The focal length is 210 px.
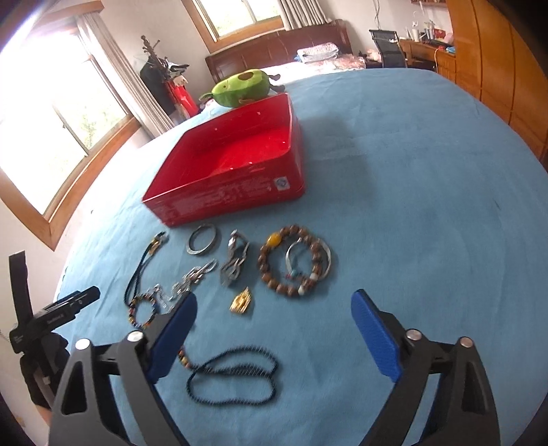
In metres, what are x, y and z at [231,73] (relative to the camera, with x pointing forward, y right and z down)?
(2.117, -0.550, -2.079)

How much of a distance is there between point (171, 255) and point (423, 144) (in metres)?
0.426

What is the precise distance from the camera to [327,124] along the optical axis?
1.136 feet

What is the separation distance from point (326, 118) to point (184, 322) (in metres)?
0.407

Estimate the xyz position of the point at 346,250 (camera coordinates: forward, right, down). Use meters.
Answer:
(0.205, 0.074, 0.017)

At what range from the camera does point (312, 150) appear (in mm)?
312

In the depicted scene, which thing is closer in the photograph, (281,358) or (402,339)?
(402,339)

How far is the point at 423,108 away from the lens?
11.57 inches

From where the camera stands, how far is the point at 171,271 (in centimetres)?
27.2

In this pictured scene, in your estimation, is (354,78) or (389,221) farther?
(354,78)

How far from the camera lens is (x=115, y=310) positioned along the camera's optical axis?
0.889 feet

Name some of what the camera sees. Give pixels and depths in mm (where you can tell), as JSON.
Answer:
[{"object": "black bead necklace", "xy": [233, 377]}, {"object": "gold pendant", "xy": [242, 301], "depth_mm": 208}, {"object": "wooden bead bracelet", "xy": [291, 264]}, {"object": "empty red box", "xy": [236, 161]}]

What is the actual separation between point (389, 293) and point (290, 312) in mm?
95

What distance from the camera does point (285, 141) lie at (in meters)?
0.355

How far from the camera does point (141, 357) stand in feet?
0.185

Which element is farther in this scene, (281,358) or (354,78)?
(354,78)

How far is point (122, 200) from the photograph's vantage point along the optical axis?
20.24 inches

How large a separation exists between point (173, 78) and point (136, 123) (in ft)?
2.331
